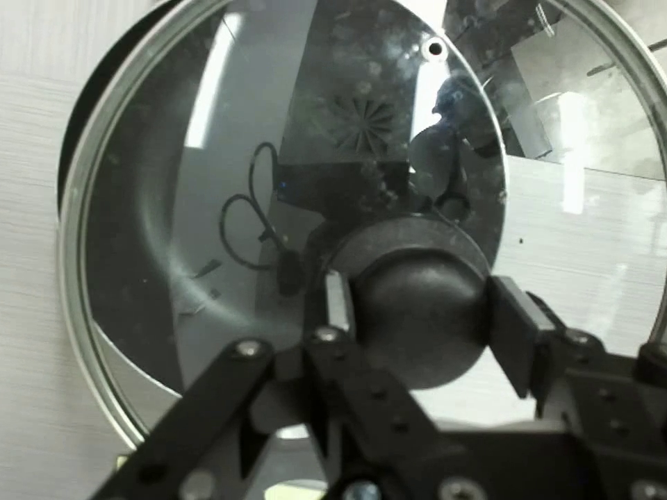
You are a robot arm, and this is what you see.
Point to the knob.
422,320

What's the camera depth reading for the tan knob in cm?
no tan knob visible

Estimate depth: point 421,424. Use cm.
approx. 8.9 cm

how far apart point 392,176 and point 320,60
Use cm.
approx. 5.3 cm

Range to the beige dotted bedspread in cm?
not in this picture

